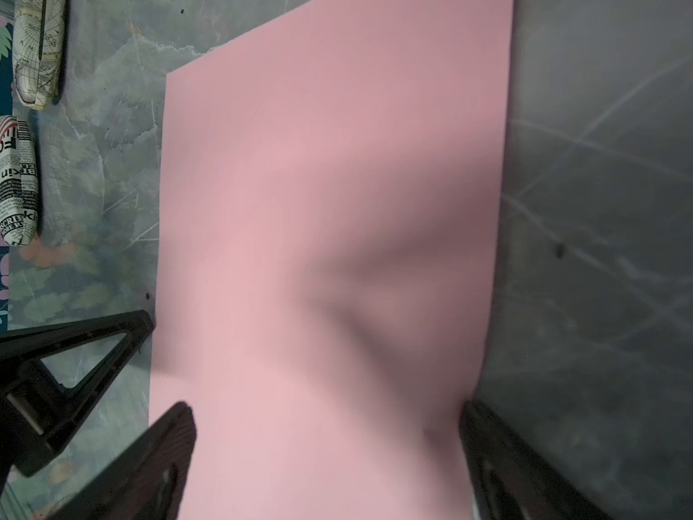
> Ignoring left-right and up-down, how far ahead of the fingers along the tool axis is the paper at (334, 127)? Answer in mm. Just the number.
69
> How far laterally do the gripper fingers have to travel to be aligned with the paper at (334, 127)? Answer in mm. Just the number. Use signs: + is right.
+5
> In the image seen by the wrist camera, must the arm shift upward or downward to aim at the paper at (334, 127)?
up
